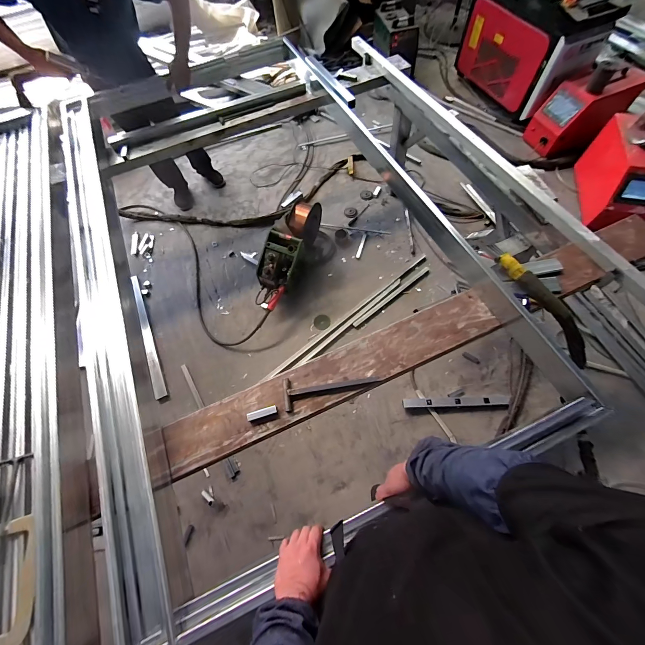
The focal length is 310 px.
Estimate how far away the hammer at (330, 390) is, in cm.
87.9
